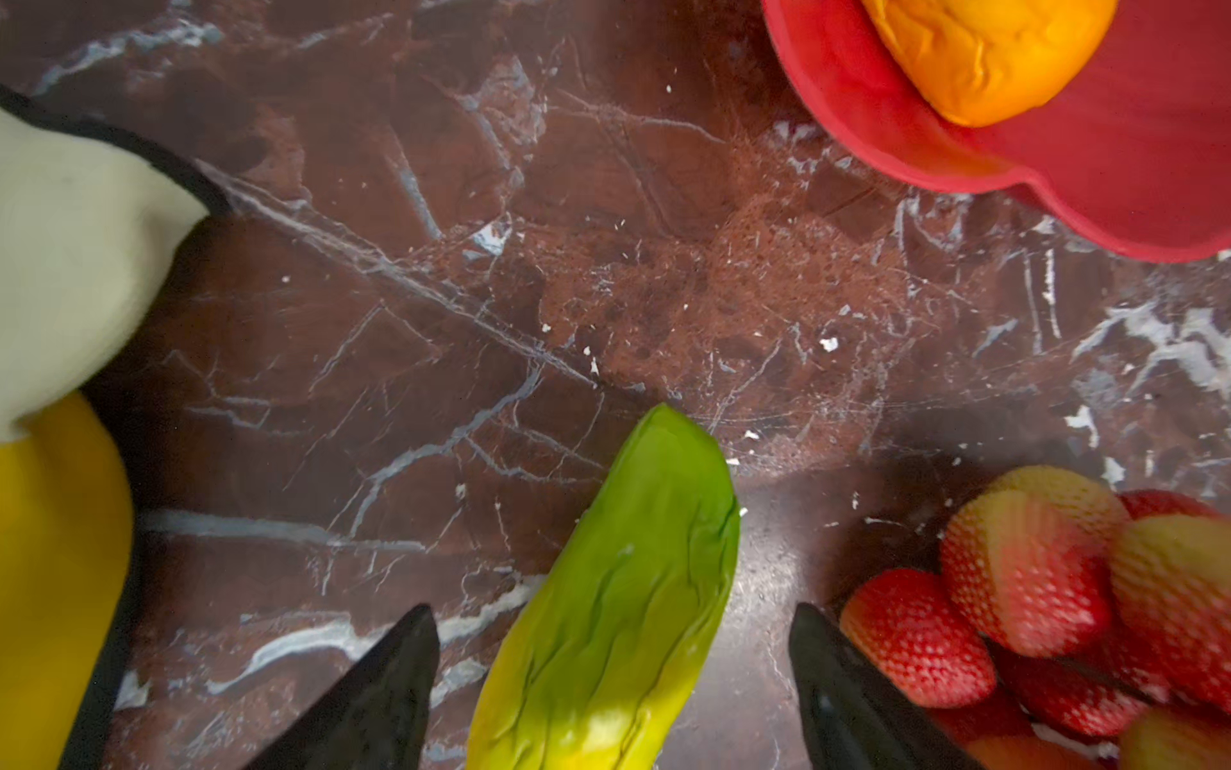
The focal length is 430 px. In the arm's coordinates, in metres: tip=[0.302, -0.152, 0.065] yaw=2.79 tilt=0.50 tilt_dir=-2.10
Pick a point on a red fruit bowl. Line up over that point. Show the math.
Red fruit bowl: at (1117, 156)
Spot straight below the gripper: (603, 597)
Offset right in the image ≈ 0.163 m
Offset up in the image ≈ 0.118 m
Image right, in the arm's axes = (cos(yaw), sin(yaw)) = (cos(2.79), sin(2.79)) = (-0.939, 0.344)
Image up, in the arm's axes = (-sin(yaw), cos(yaw)) = (-0.344, -0.939)
Move = offset right · image right + offset up · image up = 0.163 · (-0.939, 0.344) + 0.118 · (-0.344, -0.939) = (-0.194, -0.055) m
New position = tip + move = (0.302, -0.152) + (-0.194, -0.055) = (0.108, -0.207) m
Distance to move = √((-0.194)² + (-0.055)²) = 0.202 m
Lined up already (within 0.02 m)? 0.202 ≥ 0.02, so no
